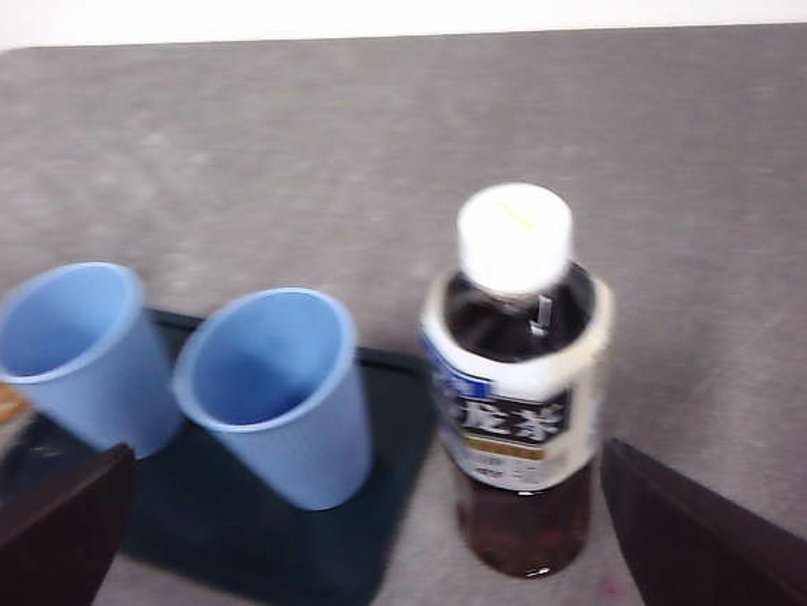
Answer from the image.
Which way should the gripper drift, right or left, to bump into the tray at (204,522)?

Left

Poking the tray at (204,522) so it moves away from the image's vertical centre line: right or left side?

Right

